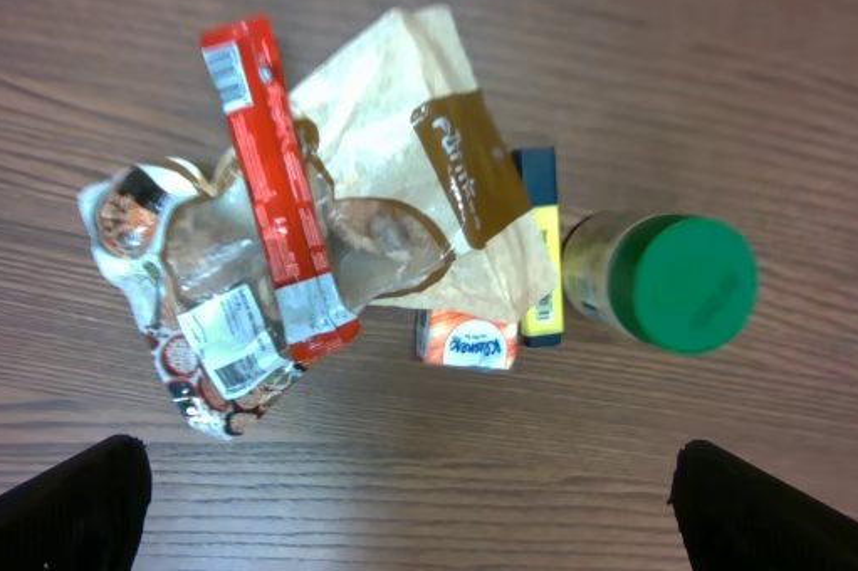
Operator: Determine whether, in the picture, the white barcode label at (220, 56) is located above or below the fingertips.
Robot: The white barcode label at (220, 56) appears above the fingertips in the picture.
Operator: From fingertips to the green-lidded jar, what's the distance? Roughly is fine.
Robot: roughly 19 cm
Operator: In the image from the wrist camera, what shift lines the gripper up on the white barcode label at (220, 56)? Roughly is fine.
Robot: That's 9 cm to the left and 6 cm up.
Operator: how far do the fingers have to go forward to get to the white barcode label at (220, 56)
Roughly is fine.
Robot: 19 cm ahead.
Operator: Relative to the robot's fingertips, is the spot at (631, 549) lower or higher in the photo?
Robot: In the photo, the spot at (631, 549) appears lower than the robot's fingertips.
